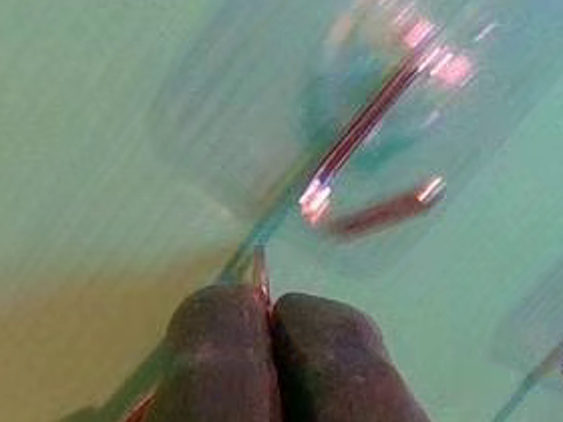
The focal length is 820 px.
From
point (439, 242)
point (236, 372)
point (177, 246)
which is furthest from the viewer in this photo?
point (439, 242)

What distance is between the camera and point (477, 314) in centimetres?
14.2

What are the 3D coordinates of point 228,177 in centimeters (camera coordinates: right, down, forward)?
(-0.7, -0.4, 10.1)

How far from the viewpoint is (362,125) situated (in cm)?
10.7

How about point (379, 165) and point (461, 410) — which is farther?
point (461, 410)

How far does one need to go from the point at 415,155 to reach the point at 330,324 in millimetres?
30

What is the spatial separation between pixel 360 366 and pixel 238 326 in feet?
0.06

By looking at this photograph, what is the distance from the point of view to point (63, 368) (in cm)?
10.1

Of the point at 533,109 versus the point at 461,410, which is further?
the point at 461,410

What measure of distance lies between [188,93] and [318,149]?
0.068 ft

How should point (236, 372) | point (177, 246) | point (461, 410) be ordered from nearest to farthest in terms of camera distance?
1. point (236, 372)
2. point (177, 246)
3. point (461, 410)

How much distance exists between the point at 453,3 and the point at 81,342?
0.207 ft

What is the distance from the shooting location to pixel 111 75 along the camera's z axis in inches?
3.45

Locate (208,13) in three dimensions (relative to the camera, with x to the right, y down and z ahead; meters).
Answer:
(-0.008, -0.021, 0.090)

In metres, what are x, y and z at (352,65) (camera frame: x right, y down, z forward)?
(0.008, -0.018, 0.102)

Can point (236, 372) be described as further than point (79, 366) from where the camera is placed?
No

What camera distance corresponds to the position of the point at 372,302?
0.414ft

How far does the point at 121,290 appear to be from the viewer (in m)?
0.10

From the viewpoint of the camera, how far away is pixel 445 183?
0.12m

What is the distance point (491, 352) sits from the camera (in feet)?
0.50

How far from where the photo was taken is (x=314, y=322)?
3.81 inches

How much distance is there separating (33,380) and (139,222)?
25 millimetres
